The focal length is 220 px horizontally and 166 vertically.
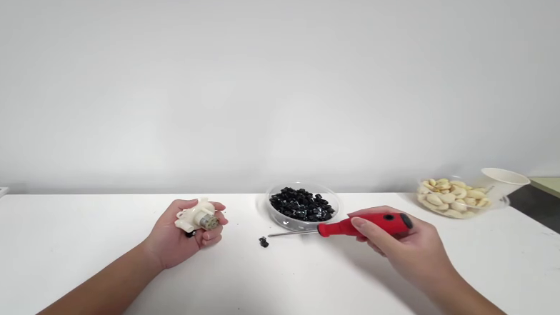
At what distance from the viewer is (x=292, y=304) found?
30.6 centimetres

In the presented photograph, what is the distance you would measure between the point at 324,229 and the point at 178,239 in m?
0.220

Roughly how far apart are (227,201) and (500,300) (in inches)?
19.39

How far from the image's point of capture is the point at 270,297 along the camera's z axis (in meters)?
0.307

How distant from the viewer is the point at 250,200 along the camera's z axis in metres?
0.492

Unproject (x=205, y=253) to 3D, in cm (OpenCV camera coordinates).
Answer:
(-12.2, 21.0, 34.5)

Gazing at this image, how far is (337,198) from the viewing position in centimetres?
45.6

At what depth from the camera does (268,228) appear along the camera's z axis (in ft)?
1.392

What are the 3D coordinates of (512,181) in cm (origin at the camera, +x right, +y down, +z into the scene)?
(44.5, 6.5, 55.5)

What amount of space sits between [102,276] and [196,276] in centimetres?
12.6

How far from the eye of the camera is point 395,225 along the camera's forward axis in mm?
311

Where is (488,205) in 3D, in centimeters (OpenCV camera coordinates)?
(38.8, 12.4, 52.9)

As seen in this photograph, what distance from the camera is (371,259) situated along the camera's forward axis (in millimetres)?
398

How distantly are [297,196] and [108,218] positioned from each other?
39.2 centimetres

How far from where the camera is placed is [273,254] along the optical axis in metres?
0.372

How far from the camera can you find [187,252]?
33.0cm
